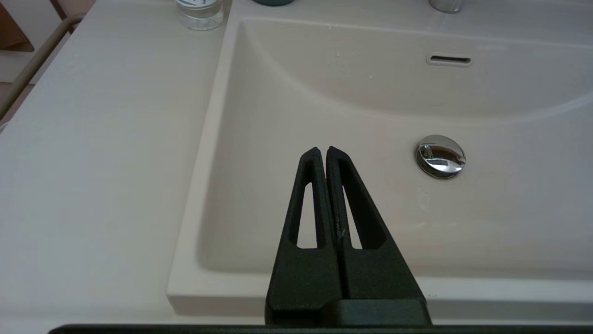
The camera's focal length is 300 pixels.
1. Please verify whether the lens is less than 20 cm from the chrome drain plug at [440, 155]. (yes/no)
no
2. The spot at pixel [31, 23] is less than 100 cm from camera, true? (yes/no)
yes
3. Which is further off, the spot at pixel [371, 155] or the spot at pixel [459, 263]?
I think the spot at pixel [371, 155].
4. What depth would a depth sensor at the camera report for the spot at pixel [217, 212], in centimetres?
It's roughly 25.4 cm from the lens.
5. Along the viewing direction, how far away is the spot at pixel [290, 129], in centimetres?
Depth: 42.4 cm.
